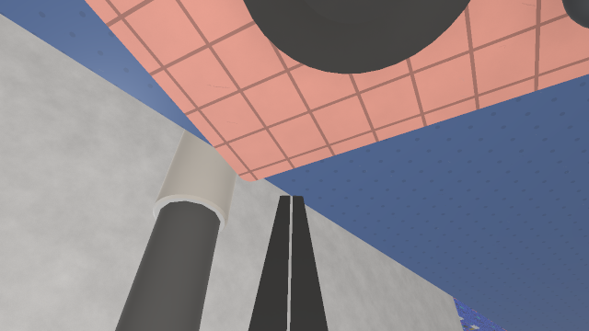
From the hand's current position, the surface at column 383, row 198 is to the right.
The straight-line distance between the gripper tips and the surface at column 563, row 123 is 32.7 centimeters.
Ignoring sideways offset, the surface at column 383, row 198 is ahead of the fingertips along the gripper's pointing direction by 17.9 centimeters.
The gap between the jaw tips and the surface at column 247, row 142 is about 23.1 centimeters.
